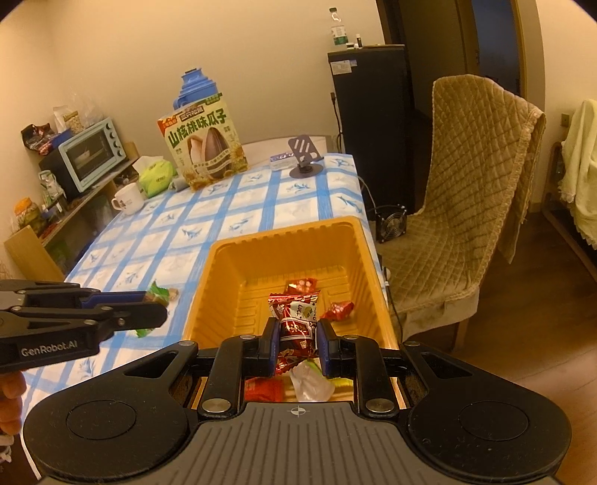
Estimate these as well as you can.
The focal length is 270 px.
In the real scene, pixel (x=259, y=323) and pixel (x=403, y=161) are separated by 99.5 centimetres, point to point.
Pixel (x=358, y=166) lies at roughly 111.7 centimetres from the camera.
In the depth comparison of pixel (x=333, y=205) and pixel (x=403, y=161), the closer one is pixel (x=333, y=205).
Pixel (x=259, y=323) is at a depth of 35.8 centimetres.
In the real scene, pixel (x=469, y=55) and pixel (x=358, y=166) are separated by 198.3 centimetres, point to point.
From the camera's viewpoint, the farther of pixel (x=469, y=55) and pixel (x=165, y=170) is pixel (x=469, y=55).
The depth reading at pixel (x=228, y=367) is 7.3 centimetres.
